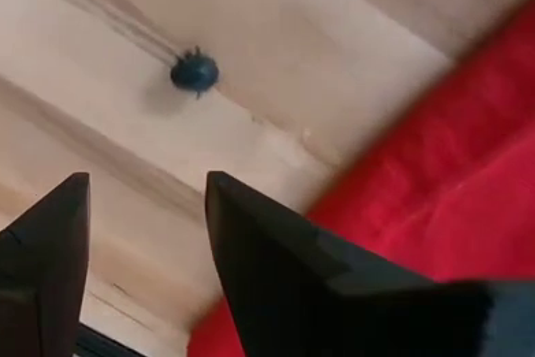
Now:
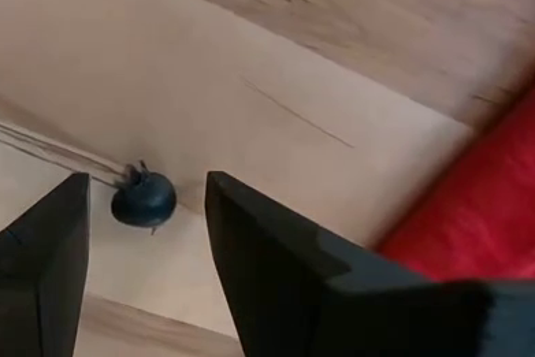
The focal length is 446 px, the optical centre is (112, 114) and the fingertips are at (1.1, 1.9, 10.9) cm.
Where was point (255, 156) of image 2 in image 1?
[278, 57]
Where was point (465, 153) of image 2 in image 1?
[444, 79]
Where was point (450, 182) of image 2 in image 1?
[430, 100]
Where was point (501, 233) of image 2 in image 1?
[463, 139]
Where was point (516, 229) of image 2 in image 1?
[474, 137]
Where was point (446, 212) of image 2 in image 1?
[422, 121]
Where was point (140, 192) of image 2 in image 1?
[193, 61]
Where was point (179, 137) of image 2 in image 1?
[226, 32]
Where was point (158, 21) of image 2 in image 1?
out of view
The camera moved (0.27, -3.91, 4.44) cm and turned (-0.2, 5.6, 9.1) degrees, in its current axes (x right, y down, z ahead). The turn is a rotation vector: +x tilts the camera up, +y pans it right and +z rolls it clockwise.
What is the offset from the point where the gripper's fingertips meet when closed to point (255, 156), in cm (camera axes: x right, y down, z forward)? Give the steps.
In image 1: (278, 57)
Lens distortion: small
Without the rotation = (278, 57) rotated by (0.2, -5.6, -9.1) degrees = (219, 36)
Disparity in y = 36 - 156 = -120 px
Pixels from centre = 36 - 114 = -78 px
Depth = (focal length · move down - pixels from centre · move ahead) / disparity = (446 · (-3.91) - (-78) · 4.44) / (-120) = (-1743.86 - (-346.32)) / (-120) = -1397.54 / (-120) = 11.6 cm
Right of the camera = (x - centre x) · depth / focal length = (255 - 112) · 11.6 / 446 = 3.7 cm
Down from the camera = (y - centre y) · depth / focal length = (156 - 114) · 11.6 / 446 = 1.1 cm
Offset = (right, down, depth) - fingertips = (3.7, 1.1, 11.6) - (1.1, 1.9, 10.9) = (2.6, -0.8, 0.7) cm
Would closing now pinch that exact spot? maybe
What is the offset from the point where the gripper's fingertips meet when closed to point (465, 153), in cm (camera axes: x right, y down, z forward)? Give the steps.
In image 1: (444, 79)
Lens distortion: small
Without the rotation = (444, 79) rotated by (0.2, -5.6, -9.1) degrees = (372, 34)
Disparity in y = 34 - 153 = -119 px
Pixels from centre = 34 - 114 = -80 px
Depth = (focal length · move down - pixels from centre · move ahead) / disparity = (446 · (-3.91) - (-80) · 4.44) / (-119) = (-1743.86 - (-355.2)) / (-119) = -1388.66 / (-119) = 11.7 cm
Right of the camera = (x - centre x) · depth / focal length = (465 - 112) · 11.7 / 446 = 9.3 cm
Down from the camera = (y - centre y) · depth / focal length = (153 - 114) · 11.7 / 446 = 1.0 cm
Offset = (right, down, depth) - fingertips = (9.3, 1.0, 11.7) - (1.1, 1.9, 10.9) = (8.2, -0.9, 0.8) cm
Would closing now pinch that exact spot? no
